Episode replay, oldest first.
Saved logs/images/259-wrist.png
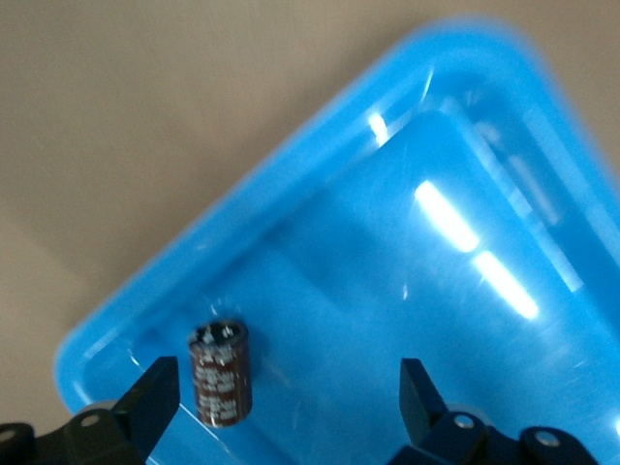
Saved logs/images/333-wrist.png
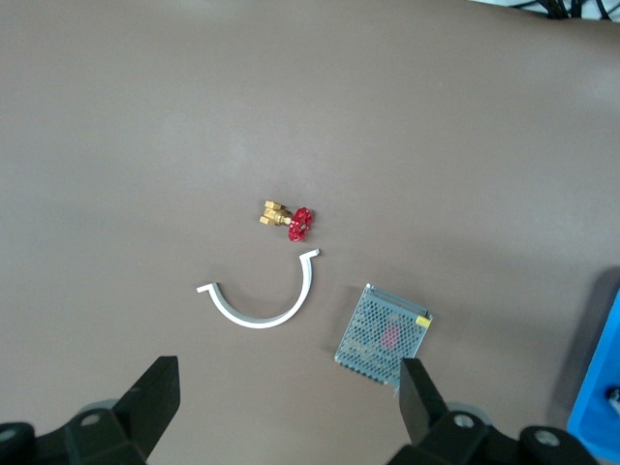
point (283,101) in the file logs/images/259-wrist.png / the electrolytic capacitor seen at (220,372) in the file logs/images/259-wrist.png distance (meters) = 0.129
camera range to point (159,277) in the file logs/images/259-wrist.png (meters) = 0.162
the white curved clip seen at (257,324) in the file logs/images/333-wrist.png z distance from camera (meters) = 0.576
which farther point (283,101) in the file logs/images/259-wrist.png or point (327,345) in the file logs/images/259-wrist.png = point (327,345) in the file logs/images/259-wrist.png
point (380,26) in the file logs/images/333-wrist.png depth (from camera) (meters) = 0.530
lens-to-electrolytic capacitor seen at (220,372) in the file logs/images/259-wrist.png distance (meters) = 0.174
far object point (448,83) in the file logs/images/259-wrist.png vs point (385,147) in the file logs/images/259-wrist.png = point (385,147) in the file logs/images/259-wrist.png
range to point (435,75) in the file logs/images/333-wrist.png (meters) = 0.525
